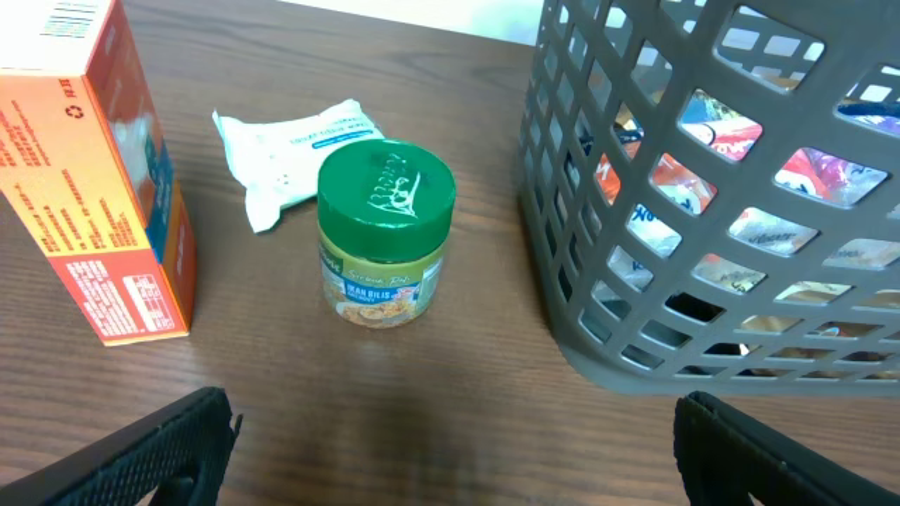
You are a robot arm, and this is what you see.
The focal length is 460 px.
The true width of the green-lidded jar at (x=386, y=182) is 6.0 cm.
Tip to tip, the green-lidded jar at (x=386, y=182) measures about 9.9 cm.
